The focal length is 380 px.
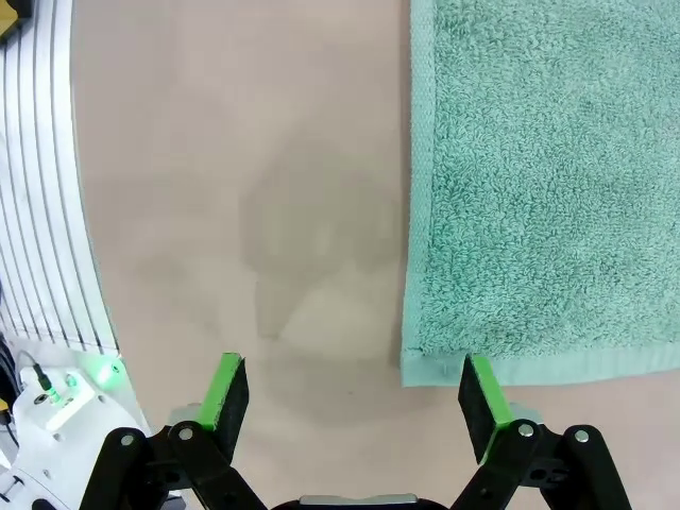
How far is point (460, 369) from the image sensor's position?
153mm

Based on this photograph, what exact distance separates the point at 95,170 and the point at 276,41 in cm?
9.6

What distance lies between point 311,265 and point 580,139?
0.111 metres

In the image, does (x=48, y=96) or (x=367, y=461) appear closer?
(x=367, y=461)

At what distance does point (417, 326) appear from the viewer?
14.9 centimetres

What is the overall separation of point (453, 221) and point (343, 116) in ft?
0.173

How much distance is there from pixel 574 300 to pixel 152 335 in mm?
189

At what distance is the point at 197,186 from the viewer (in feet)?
0.458

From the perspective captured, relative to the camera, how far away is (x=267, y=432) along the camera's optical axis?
0.181 meters

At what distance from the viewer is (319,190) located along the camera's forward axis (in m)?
0.135

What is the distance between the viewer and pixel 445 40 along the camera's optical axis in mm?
111

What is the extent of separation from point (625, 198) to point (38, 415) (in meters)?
0.527

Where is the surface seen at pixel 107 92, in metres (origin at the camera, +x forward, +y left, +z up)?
(0.130, 0.097, 0.070)

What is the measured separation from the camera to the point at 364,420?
0.557 ft

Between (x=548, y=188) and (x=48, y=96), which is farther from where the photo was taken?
(x=48, y=96)

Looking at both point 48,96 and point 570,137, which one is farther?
point 48,96

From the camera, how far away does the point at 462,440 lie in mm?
169

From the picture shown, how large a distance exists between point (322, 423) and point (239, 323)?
0.208 ft

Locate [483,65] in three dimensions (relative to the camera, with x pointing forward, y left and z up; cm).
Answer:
(11.3, -4.8, 6.5)

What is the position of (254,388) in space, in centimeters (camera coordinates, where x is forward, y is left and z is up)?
(17.1, 4.0, -6.0)

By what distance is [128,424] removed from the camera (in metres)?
0.363

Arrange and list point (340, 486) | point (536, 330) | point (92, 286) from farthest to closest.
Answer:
point (92, 286), point (340, 486), point (536, 330)

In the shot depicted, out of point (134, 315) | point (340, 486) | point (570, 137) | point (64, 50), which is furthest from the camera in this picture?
point (64, 50)
